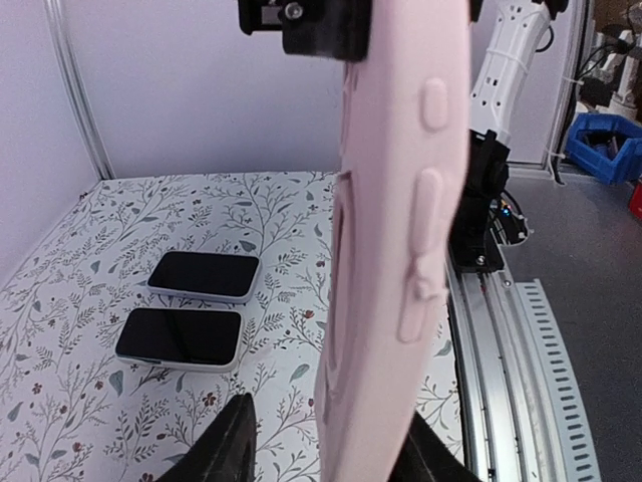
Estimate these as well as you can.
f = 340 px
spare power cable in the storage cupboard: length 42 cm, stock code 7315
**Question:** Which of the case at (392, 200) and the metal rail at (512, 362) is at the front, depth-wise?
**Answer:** the case

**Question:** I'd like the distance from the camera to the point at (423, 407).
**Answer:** 0.279 m

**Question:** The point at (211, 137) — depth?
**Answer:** 0.662 m

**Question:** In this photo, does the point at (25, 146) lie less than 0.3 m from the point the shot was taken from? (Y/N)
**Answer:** N

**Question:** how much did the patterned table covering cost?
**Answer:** Can't tell from the photo.

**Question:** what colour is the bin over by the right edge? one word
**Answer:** Blue

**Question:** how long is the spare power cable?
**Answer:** The spare power cable is 42 cm long.

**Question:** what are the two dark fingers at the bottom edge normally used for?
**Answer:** They're used for gripping and holding objects.

